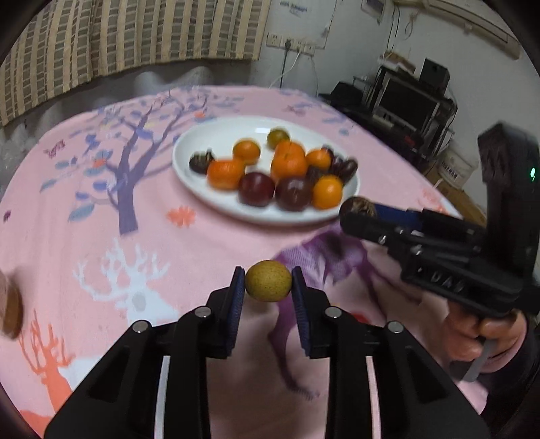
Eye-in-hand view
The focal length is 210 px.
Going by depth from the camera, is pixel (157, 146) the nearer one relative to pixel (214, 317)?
no
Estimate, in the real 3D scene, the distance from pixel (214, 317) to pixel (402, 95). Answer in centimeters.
164.0
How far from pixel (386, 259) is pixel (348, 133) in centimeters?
34.1
